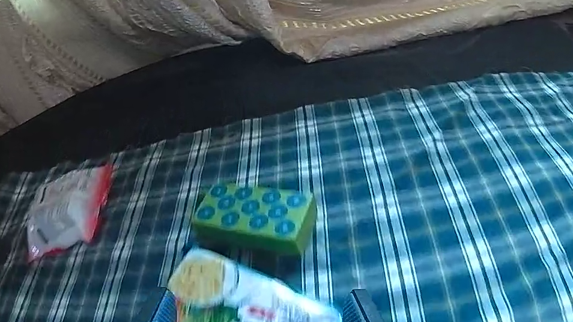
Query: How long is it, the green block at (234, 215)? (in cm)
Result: 6.3 cm
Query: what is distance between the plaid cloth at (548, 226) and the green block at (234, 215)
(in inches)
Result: 6.3 in
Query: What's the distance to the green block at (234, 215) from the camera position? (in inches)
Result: 7.3 in
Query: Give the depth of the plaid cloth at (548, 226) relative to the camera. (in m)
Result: 0.138 m
